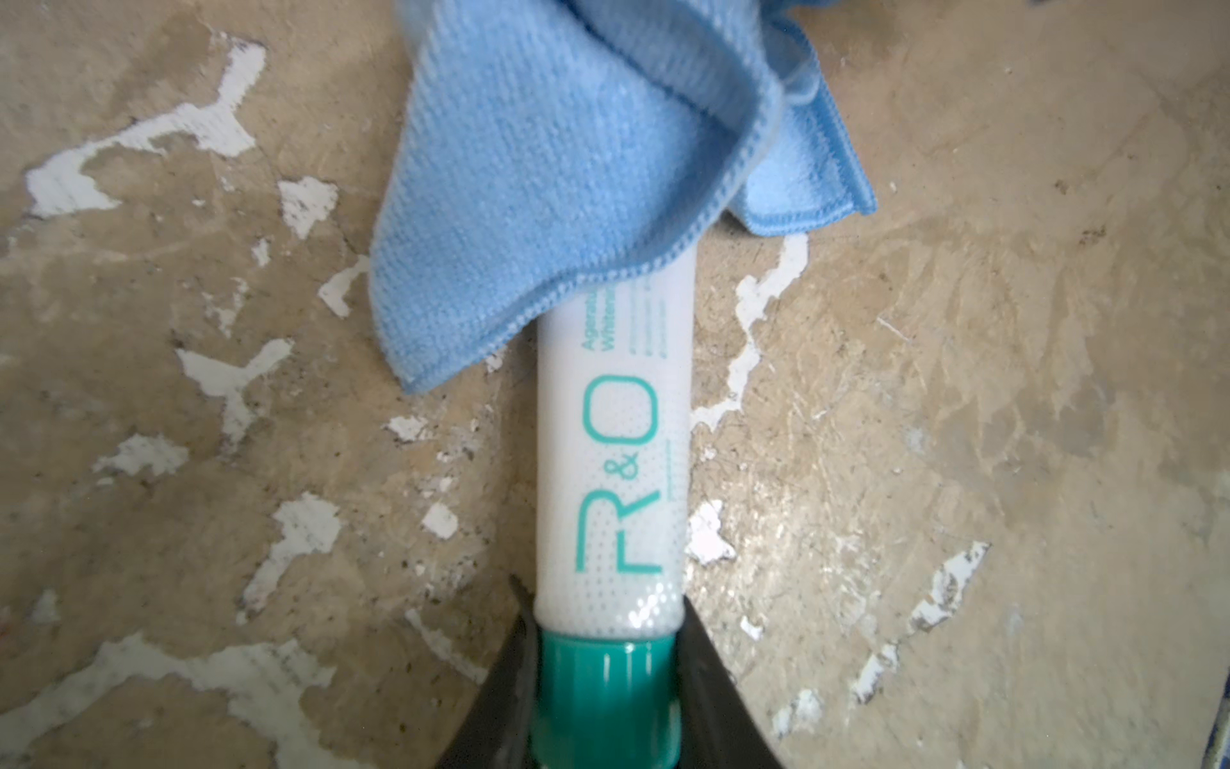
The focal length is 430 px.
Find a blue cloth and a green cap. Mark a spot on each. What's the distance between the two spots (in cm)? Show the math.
Blue cloth: pixel (599, 121), depth ≈ 7.5 cm
Green cap: pixel (608, 700), depth ≈ 6.9 cm
Gap across the image ≈ 9.1 cm
Depth gap = 7.5 - 6.9 = 0.6 cm
Straight-line distance = √(gap across the image² + depth gap²) = √(9.1² + 0.6²) = 9.1 cm
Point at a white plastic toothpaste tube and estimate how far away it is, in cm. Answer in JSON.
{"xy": [617, 334], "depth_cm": 8.6}
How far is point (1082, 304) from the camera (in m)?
0.16
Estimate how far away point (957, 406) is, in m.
0.14
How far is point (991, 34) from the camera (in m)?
0.18
